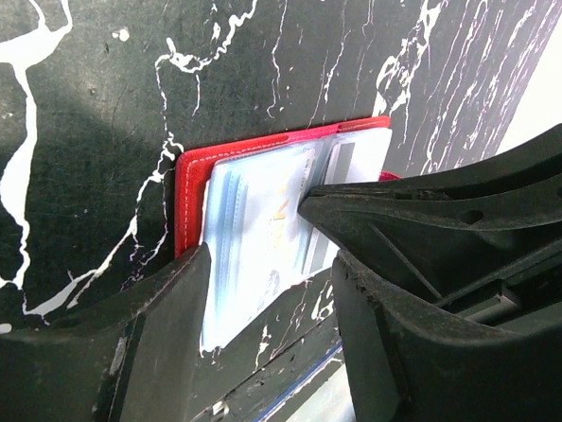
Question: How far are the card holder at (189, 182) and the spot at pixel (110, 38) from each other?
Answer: about 5.3 centimetres

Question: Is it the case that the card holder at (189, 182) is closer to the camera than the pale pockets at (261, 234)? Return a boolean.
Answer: true

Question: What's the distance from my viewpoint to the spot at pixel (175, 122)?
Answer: about 12.1 centimetres

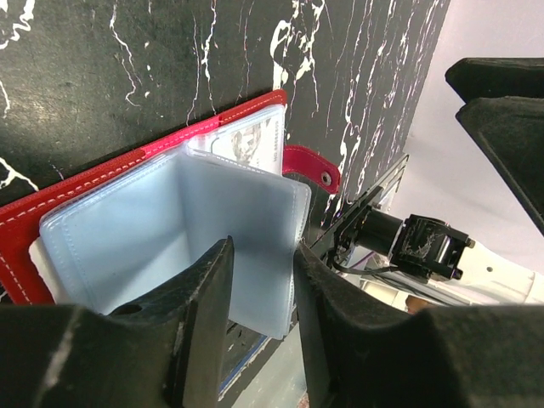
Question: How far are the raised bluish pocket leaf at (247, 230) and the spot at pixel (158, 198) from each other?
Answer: about 3.9 centimetres

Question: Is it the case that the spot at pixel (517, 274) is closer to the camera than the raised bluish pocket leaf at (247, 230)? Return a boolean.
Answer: false

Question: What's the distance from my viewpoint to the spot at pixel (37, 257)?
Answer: about 10.0 centimetres

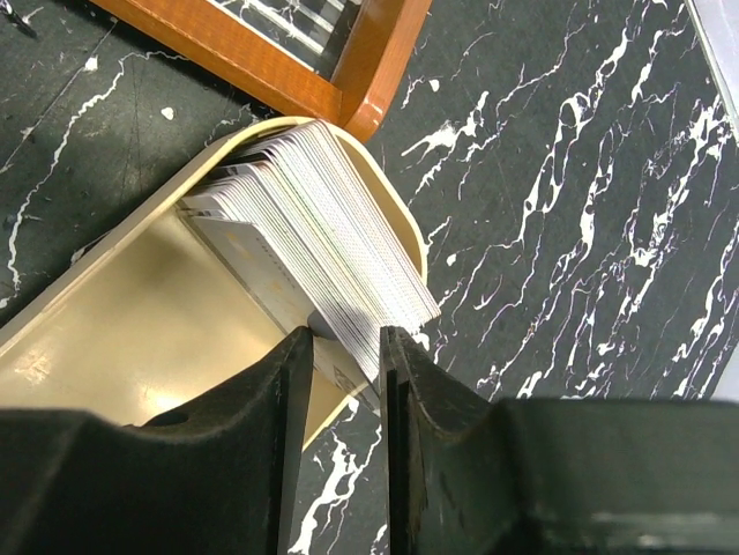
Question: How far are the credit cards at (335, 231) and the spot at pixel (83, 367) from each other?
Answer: about 10.7 centimetres

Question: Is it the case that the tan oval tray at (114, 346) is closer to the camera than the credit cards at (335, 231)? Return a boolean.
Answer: false

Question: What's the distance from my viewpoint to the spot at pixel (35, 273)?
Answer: about 15.5 centimetres

